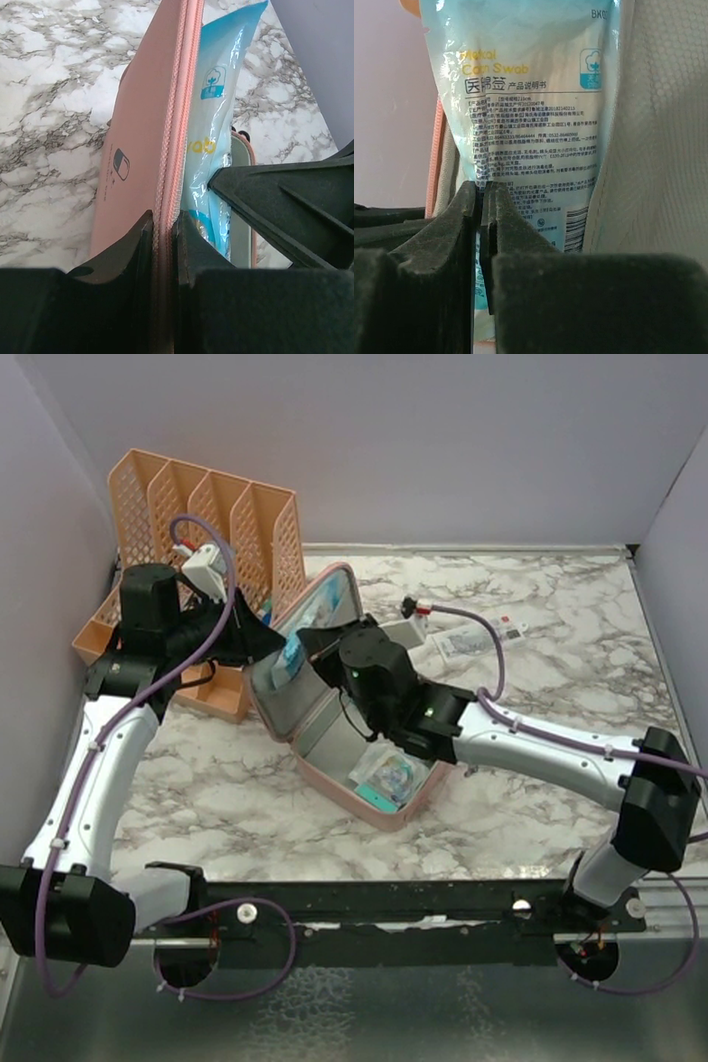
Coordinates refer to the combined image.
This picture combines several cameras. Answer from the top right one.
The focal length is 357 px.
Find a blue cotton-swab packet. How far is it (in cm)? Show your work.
Position in the image: (521, 99)
Edges: (437, 88), (606, 100)
Size in pixels = √((606 − 437)² + (100 − 88)²) = 169 px
Actual size ≈ 6.8 cm
Depth = focal length × actual size / size in pixels = 357 × 6.8 / 169 = 14.4 cm
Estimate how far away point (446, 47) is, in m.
0.133
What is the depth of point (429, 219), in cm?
17.5
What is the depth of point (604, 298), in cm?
3.2
